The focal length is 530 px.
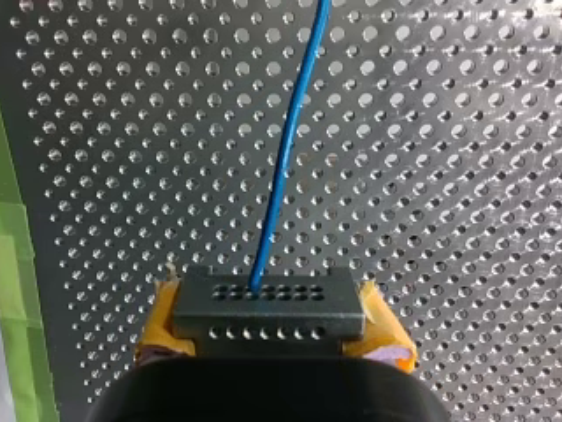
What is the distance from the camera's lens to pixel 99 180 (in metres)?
0.384

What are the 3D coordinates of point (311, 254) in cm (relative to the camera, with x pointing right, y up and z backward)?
(2.3, -3.2, -39.5)

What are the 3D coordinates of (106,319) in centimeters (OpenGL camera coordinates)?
(-14.6, -9.1, -43.6)

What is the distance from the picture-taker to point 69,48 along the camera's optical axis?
34.8 centimetres

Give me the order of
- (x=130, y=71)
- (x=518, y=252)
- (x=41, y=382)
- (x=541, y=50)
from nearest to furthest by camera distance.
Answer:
(x=541, y=50) → (x=130, y=71) → (x=518, y=252) → (x=41, y=382)

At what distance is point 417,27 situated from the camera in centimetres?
32.8

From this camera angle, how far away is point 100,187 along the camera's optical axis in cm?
38.7

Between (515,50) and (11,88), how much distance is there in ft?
1.080

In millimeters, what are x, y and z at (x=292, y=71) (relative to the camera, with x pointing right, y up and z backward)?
(7, 89, -342)

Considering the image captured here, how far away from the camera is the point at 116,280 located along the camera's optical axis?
41.7 cm

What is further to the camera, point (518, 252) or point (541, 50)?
point (518, 252)

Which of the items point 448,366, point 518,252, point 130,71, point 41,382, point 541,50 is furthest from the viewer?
point 41,382

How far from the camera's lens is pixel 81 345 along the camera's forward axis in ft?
1.479

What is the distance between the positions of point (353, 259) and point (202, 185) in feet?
0.407

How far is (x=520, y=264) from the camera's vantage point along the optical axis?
1.264 feet

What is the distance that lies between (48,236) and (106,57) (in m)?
0.150

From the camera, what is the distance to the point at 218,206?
0.385 metres

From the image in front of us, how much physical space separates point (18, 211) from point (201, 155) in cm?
15.3

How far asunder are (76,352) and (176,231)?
0.510ft

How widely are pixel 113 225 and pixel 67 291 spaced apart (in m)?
0.076

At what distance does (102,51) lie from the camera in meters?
0.348

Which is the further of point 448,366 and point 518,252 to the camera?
point 448,366
